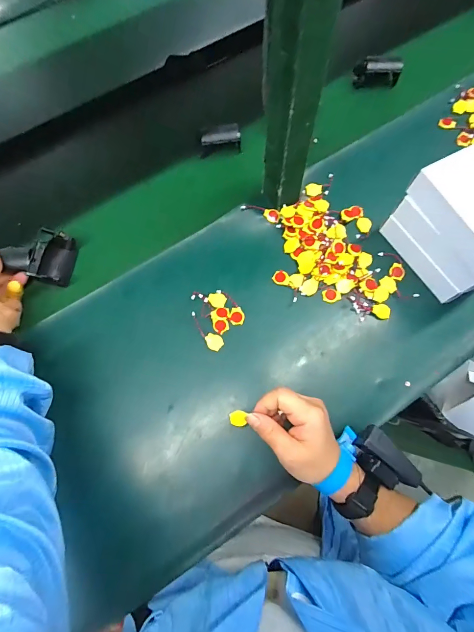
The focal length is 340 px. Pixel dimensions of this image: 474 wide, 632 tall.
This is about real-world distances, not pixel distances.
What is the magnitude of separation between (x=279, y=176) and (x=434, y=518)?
424mm

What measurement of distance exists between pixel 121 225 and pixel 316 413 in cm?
39.4

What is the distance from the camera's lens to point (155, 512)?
15.62 inches

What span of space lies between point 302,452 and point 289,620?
0.130 m

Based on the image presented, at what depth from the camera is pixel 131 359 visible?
446 mm

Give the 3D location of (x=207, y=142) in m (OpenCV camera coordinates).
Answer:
(-0.046, -0.270, 0.526)

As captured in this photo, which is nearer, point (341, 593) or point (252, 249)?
point (341, 593)

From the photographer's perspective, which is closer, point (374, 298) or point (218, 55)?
point (374, 298)

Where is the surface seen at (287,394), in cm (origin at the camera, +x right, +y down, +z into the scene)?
(5.3, 8.2, 35.6)

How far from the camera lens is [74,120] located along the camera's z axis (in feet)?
1.980

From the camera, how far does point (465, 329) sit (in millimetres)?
442

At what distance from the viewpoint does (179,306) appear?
457 millimetres

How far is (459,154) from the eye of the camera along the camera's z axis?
1.281 ft

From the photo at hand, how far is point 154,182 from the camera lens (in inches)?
20.88

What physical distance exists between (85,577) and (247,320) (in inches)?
13.56

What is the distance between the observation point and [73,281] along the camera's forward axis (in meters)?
0.490

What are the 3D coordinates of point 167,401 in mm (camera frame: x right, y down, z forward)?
(-89, 109, 432)

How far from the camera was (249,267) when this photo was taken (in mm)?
480

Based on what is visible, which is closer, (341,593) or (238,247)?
(341,593)

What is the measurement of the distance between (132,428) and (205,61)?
0.649m

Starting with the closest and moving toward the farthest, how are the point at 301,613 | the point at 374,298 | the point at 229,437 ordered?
the point at 301,613 → the point at 229,437 → the point at 374,298

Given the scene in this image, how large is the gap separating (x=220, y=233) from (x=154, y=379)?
0.729ft

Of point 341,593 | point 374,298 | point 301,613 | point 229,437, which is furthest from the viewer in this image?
point 374,298
